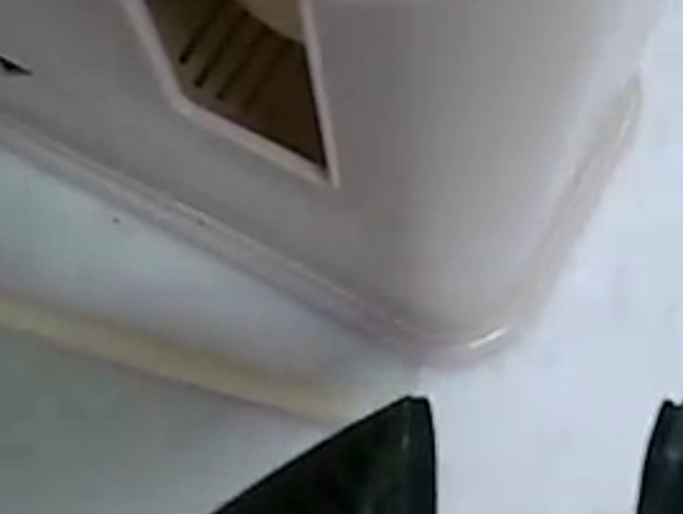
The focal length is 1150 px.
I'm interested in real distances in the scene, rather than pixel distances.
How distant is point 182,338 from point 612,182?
0.084m

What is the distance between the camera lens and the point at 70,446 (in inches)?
7.98

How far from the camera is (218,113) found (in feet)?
0.496

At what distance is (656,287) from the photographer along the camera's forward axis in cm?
20.6

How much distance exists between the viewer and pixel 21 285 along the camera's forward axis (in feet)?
0.702

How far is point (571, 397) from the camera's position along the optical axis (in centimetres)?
20.0

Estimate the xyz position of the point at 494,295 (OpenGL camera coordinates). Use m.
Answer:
(0.024, -0.006, -0.182)

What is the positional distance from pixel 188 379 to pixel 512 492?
6.0 cm

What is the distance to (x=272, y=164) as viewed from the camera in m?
0.158

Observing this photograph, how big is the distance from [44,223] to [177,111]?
6.9 centimetres

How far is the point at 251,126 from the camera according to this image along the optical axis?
0.493 feet

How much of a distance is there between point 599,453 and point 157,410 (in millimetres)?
77

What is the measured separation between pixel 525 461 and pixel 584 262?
0.039 metres

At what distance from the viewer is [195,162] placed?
178 mm

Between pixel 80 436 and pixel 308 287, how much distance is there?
0.149ft

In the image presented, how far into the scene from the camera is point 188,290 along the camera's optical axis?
0.212 m

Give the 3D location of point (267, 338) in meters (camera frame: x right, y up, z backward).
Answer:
(-0.013, -0.015, -0.208)

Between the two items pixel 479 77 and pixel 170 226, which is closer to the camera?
pixel 479 77

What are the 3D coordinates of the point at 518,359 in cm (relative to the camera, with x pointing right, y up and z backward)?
(3.1, -1.8, -20.3)
